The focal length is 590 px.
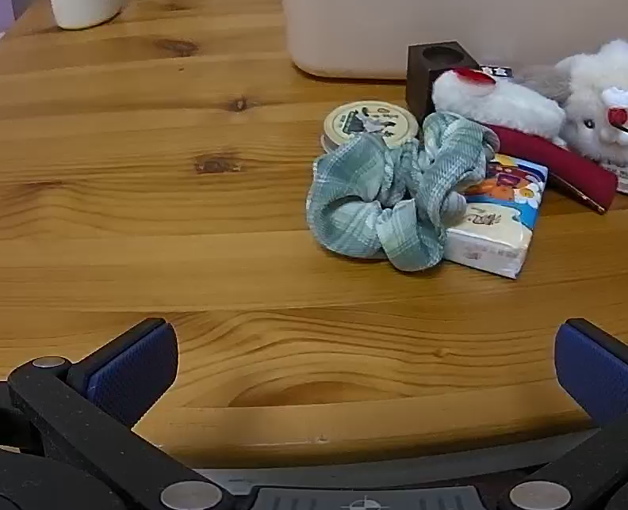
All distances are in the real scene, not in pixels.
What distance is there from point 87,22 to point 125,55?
82 millimetres

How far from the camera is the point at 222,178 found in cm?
31.7

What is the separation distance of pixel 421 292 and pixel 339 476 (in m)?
0.089

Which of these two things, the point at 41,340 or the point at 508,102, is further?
the point at 508,102

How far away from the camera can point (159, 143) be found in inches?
13.53

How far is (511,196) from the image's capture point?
263mm

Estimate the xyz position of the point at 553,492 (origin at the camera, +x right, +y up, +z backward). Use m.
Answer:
(0.028, -0.029, -0.063)

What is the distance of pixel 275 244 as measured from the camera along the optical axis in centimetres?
28.1

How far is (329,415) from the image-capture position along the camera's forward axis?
217mm

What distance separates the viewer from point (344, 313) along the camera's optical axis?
0.823 ft

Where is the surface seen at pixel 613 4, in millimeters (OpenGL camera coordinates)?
(186, 153, -310)

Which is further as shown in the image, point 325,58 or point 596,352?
point 325,58

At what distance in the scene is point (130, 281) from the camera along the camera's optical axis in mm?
266

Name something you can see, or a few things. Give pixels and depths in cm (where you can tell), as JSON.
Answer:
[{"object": "green checked scrunchie", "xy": [392, 196]}, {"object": "colourful tissue pack", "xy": [495, 223], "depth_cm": 25.2}, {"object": "wooden table", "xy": [91, 219], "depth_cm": 29.8}, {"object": "dark wooden block", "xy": [440, 65]}, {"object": "round tin", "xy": [369, 124]}]

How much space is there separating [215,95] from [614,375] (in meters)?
0.327

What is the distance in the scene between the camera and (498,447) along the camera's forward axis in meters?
0.209

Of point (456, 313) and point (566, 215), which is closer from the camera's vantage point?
point (456, 313)

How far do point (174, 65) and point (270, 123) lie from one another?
114 mm
